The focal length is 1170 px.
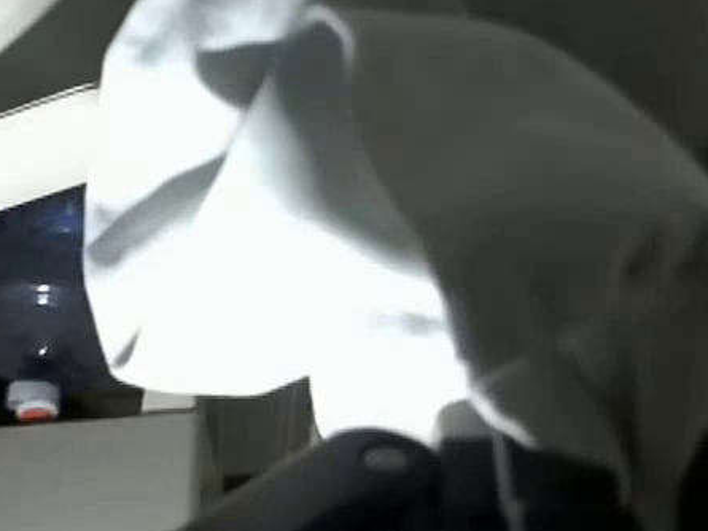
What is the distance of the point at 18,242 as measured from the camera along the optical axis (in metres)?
1.785

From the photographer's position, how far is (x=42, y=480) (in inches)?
61.37

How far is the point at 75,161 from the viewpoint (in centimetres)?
74.3

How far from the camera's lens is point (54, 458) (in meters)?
1.593

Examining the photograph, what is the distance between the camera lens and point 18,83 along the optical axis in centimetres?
77.9
